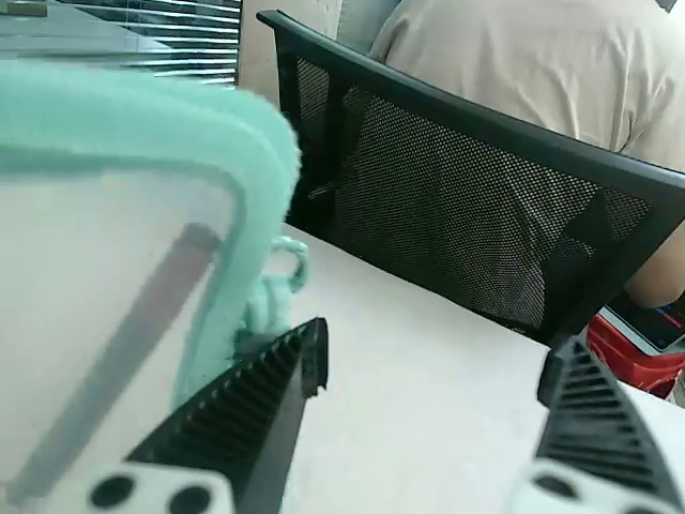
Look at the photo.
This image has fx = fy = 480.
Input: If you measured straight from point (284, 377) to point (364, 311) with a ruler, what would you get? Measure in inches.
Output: about 12.3 in
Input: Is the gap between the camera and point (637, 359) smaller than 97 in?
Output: yes
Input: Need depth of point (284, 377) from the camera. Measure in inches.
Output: about 4.3 in
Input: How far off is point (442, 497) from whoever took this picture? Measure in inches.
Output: about 11.3 in
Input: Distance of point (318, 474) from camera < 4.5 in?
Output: no
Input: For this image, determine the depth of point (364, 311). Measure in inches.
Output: about 16.5 in
